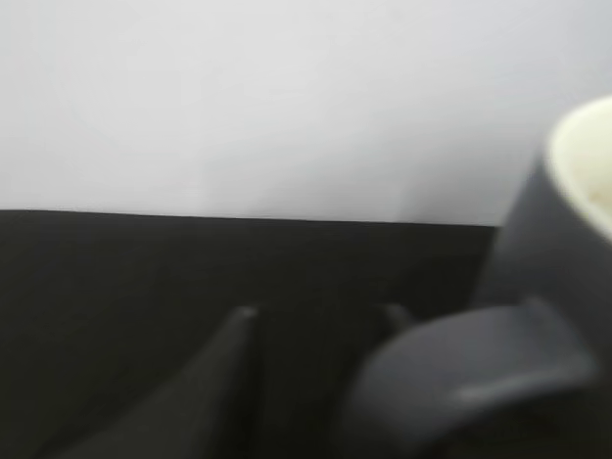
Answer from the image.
The picture puts the surface at (203, 131) at a depth of 0.239 meters.
The surface at (281, 101) sits 0.230 meters from the camera.
The distance from the camera to the surface at (504, 103) is 0.232 meters.
The camera is separated from the surface at (155, 128) by 0.238 meters.
The distance from the camera to the surface at (337, 108) is 0.232 meters.
The camera depth at the surface at (447, 129) is 0.241 meters.
A straight line from the surface at (281, 101) to the surface at (447, 129) would be 0.085 meters long.
The camera is separated from the surface at (303, 117) by 0.235 meters.
